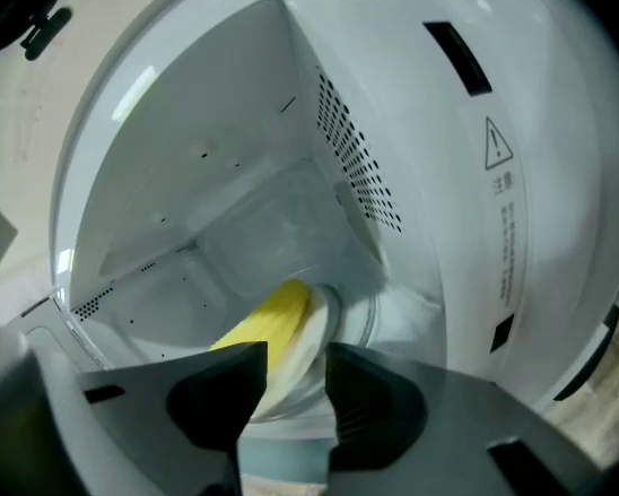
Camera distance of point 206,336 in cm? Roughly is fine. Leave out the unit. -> 23
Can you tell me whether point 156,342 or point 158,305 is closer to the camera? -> point 156,342
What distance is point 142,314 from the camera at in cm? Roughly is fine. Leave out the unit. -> 16
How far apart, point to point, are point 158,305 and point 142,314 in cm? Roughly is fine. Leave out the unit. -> 3
